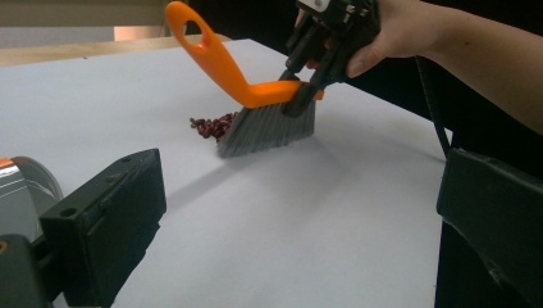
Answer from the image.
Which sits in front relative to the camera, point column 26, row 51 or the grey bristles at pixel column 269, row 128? The grey bristles at pixel column 269, row 128.
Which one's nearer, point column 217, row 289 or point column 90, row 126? Point column 217, row 289.
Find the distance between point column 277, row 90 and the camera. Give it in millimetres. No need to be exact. About 277 mm.
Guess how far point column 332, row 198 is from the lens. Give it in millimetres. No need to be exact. About 285 mm.
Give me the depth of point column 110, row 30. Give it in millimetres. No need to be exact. About 1525 mm.
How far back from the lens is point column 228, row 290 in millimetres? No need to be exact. About 182 mm.
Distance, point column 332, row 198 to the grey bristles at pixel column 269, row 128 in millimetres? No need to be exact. About 101 mm.
